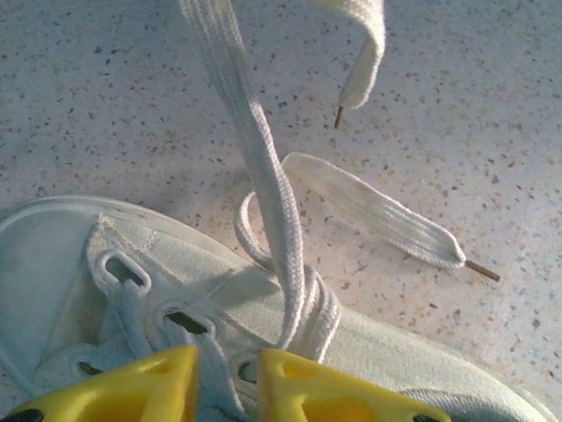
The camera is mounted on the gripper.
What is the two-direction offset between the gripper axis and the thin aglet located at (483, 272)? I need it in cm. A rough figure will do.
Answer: You'd move 12 cm to the right and 4 cm down.
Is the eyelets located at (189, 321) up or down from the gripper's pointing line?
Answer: In gripper coordinates, pointing straight at the eyelets located at (189, 321) requires the gripper to move down.
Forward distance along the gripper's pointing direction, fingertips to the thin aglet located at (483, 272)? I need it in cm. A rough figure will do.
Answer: 10 cm in the pointing direction.
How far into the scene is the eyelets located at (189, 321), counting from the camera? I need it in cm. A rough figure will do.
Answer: Estimated at 15 cm.
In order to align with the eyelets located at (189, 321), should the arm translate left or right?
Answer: Left, that's it.
